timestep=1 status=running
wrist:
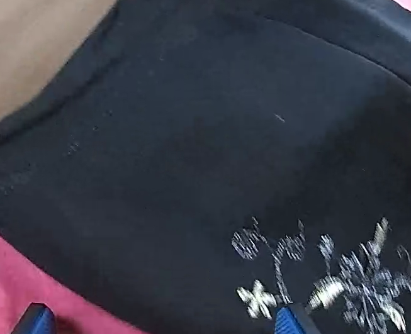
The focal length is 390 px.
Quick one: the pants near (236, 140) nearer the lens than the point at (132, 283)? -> nope
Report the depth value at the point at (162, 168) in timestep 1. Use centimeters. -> 14.5 cm, roughly.
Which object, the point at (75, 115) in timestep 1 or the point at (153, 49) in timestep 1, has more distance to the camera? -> The point at (153, 49) in timestep 1, by depth.
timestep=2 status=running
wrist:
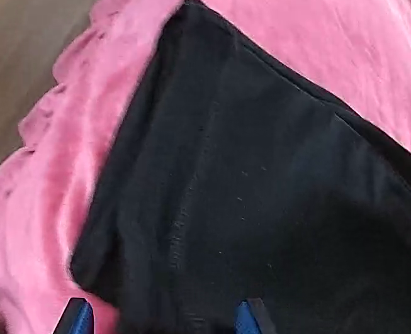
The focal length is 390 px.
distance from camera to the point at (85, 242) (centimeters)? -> About 15.2 cm from the camera.
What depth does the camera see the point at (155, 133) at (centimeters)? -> Maybe 18.9 cm.
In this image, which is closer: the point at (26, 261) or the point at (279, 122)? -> Looks like the point at (26, 261).
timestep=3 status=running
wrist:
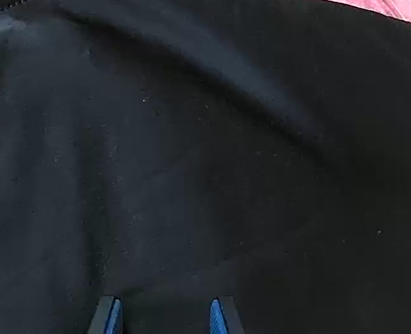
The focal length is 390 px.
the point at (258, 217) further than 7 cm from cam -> yep
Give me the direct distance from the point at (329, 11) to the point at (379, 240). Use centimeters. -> My estimate is 13.9 cm.
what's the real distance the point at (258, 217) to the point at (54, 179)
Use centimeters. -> I'd say 7.9 cm.
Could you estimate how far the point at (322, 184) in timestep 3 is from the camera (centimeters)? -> I'd estimate 16.9 cm.
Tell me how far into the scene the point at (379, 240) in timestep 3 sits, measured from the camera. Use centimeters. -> Looks like 16.6 cm.
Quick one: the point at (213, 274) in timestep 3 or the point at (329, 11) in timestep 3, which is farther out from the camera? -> The point at (329, 11) in timestep 3 is further.
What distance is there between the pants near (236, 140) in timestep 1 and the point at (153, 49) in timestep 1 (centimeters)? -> They're about 6.1 cm apart.
